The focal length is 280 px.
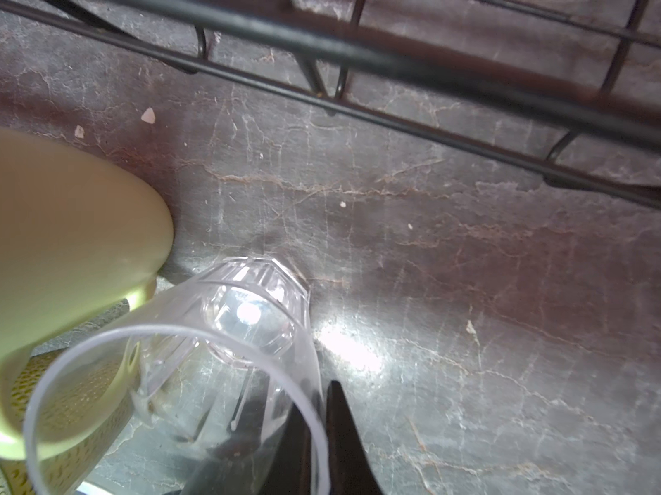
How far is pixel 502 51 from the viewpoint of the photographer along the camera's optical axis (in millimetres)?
142

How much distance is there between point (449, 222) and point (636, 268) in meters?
0.094

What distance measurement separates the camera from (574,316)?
0.155 m

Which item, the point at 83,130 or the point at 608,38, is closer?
the point at 608,38

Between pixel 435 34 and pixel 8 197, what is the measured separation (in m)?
0.185

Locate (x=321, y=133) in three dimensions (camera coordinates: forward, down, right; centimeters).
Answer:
(15.3, -5.9, -0.6)

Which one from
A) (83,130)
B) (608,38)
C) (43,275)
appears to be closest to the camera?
(43,275)

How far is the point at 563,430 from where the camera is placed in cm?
16.3

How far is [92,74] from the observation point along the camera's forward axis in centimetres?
15.7

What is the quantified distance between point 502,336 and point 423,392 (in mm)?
53

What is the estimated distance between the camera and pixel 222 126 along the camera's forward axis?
0.511ft

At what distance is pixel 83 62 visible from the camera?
15.7 centimetres

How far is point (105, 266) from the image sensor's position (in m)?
0.113

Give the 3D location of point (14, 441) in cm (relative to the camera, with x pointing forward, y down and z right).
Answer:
(8.2, 5.6, -9.8)

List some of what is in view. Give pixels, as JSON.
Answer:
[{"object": "clear glass", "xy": [222, 343]}]

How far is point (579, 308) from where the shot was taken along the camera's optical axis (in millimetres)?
155

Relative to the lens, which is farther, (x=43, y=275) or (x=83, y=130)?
(x=83, y=130)
